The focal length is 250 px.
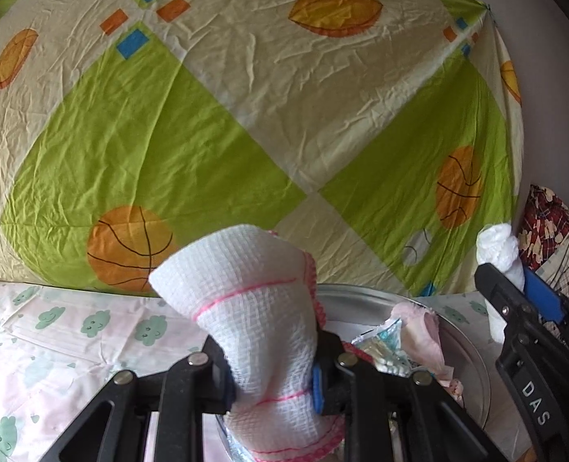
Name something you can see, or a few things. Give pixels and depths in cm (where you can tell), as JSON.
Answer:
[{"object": "cloud-print bedsheet", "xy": [56, 337]}, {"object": "round silver metal basin", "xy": [472, 362], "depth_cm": 17.6}]

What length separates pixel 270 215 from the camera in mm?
332

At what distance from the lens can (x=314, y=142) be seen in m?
0.306

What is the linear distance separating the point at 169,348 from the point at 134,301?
127 millimetres

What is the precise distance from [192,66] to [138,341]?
34.9cm

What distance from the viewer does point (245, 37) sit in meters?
0.243

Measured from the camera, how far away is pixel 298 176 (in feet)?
1.039

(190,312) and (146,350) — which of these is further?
(146,350)

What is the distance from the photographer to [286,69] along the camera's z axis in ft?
0.876

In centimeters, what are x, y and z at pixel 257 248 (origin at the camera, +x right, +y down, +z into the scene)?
(-1.0, 0.6, 9.1)

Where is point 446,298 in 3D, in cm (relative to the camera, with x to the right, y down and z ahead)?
(33.5, 13.1, 42.1)

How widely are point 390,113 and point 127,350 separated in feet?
1.538

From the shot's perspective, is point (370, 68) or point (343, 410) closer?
point (343, 410)

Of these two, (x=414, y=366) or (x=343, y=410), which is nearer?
(x=343, y=410)

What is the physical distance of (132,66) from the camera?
22.3cm

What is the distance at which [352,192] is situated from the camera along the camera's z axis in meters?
0.353

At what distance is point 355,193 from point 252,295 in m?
0.307

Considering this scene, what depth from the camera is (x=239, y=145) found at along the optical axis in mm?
284
